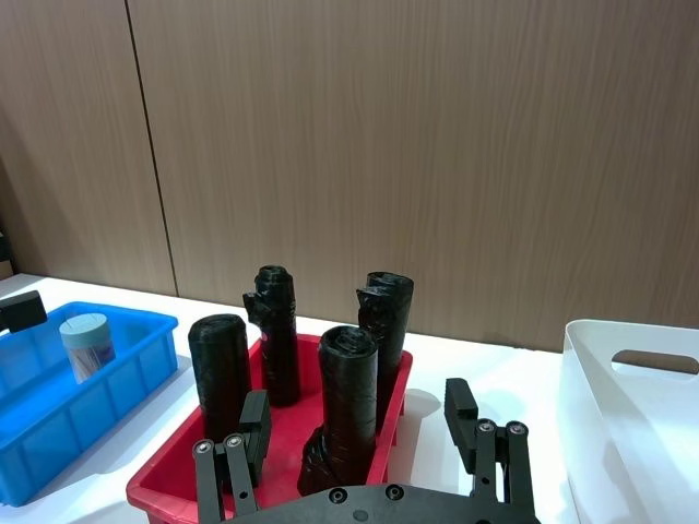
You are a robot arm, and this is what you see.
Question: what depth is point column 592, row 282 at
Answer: approx. 545 mm

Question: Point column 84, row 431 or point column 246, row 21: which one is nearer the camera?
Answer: point column 84, row 431

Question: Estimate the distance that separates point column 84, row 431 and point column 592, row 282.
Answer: approx. 605 mm

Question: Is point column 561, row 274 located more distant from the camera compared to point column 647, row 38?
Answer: yes

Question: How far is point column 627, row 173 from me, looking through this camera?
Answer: approx. 489 mm

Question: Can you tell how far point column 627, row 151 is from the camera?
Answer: approx. 481 mm

